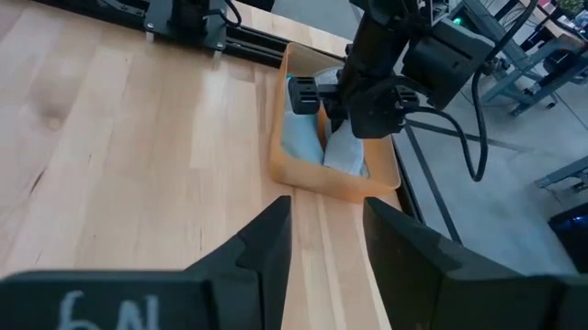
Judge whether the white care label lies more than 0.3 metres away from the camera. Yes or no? There isn't a white care label in this view.
What's the depth to the surface at (18, 127) in m? Reply in plain English. Close to 0.33 metres.
What's the depth of the surface at (500, 225) in this frame in m? Reply in plain English. I'd estimate 2.06 metres.
What's the range from the camera to the basket in m? Reply in plain English. 0.42 metres, roughly.
